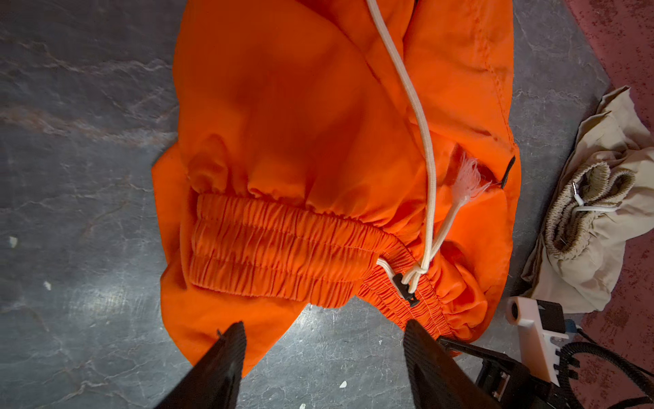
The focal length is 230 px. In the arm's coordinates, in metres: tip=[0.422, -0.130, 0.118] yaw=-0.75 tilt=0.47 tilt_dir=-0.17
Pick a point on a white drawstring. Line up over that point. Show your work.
White drawstring: pixel (419, 270)
Going straight down, the gripper lands at: (291, 279)
Gap right in the image ≈ 0.121 m
Gap up in the image ≈ -0.029 m, after correcting for the viewing angle (in raw pixels, the point is above the landing spot)
Image right, in the arm's axes = (cos(yaw), sin(yaw)) = (cos(-0.75), sin(-0.75)) = (0.732, -0.682)
Image up, in the arm's axes = (-sin(yaw), cos(yaw)) = (0.682, 0.732)
Move = gap right × image right + gap up × image up = 0.121 × (0.732, -0.682) + (-0.029) × (0.682, 0.732) = (0.069, -0.104) m
Goal = tip + move = (0.422, -0.130) + (0.069, -0.104) = (0.491, -0.234) m
Distance to move = √(0.069² + (-0.104)²) = 0.125 m
Lined up before the move (within 0.02 m)? 0.125 ≥ 0.02, so no
